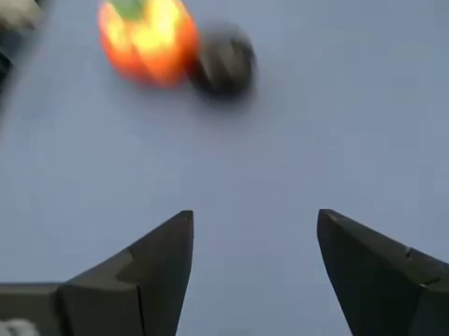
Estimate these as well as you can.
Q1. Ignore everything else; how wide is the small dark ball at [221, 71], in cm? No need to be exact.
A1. ~5 centimetres

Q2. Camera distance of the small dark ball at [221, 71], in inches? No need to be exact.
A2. ~9 inches

